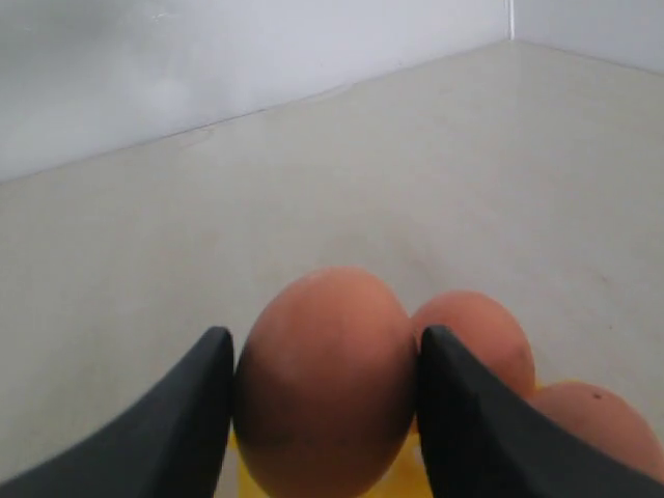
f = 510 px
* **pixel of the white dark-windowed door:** Not in view.
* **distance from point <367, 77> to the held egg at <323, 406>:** 594 mm.
